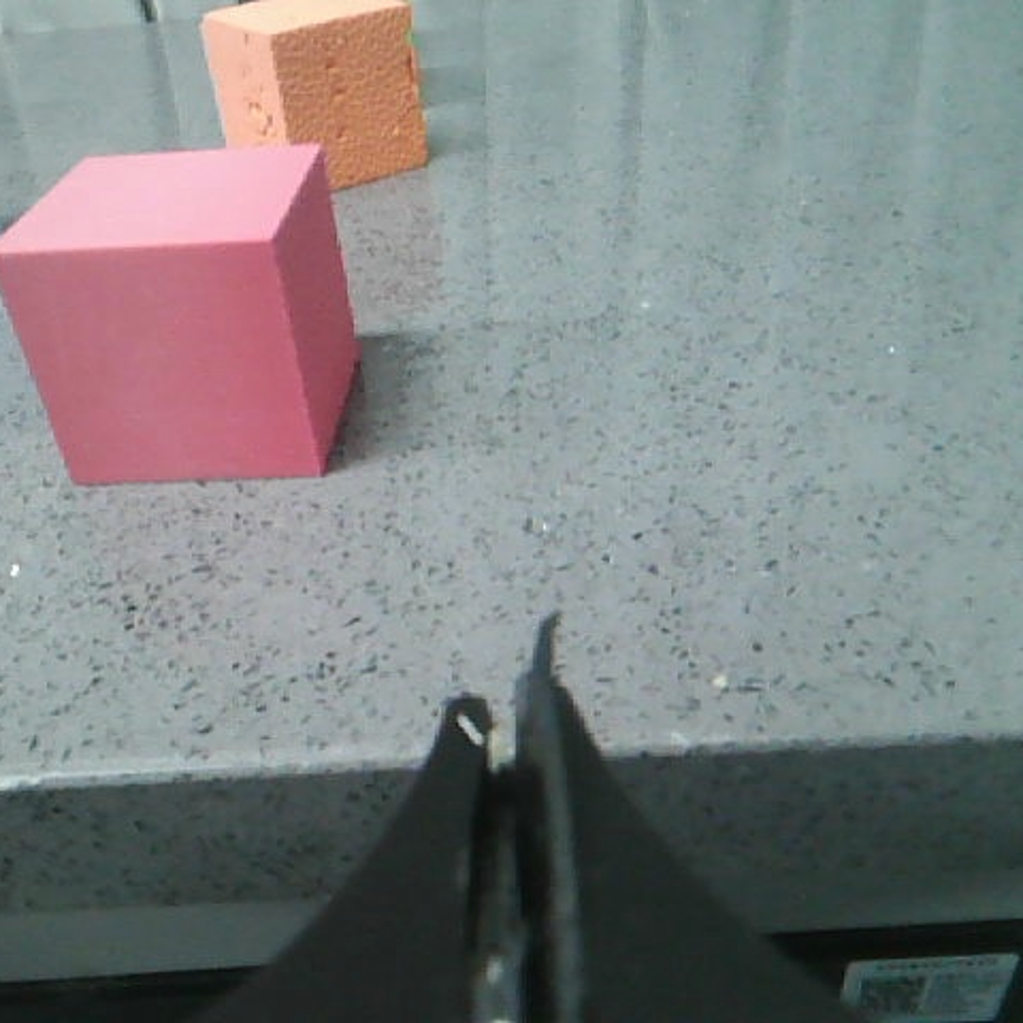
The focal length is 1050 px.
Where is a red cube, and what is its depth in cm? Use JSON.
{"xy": [182, 314], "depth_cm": 22.7}
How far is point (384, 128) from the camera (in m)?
0.410
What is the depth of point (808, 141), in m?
0.412
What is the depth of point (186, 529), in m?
0.238
